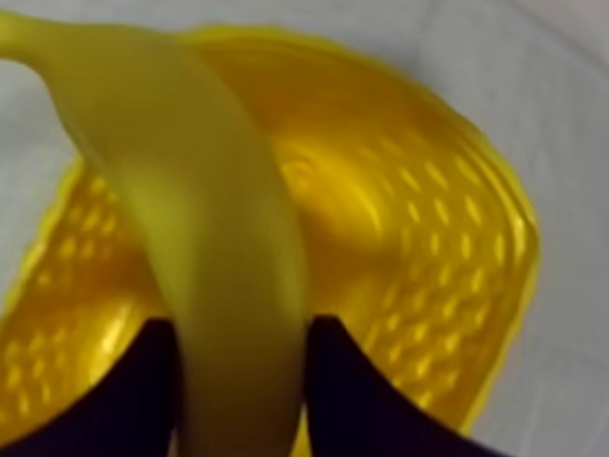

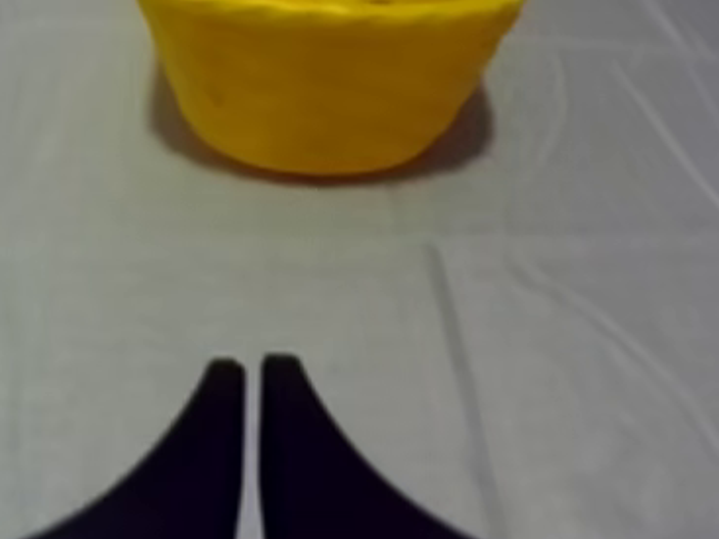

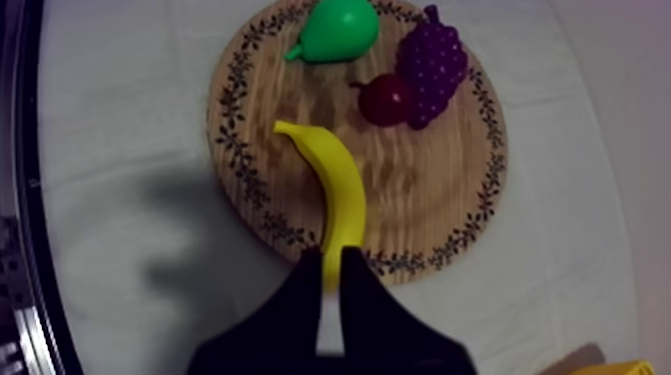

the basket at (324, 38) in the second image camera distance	0.279 meters
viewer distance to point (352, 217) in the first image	0.305 meters
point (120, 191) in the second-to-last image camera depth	0.339 meters
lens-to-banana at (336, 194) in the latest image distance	0.298 meters
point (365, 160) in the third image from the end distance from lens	0.287 meters
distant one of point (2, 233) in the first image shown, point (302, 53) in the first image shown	point (2, 233) in the first image shown
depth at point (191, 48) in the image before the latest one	0.293 meters
